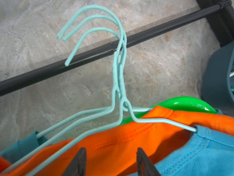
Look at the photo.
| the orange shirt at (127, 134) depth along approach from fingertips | 0.8 in. |
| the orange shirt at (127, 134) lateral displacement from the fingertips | 0.6 in right. |
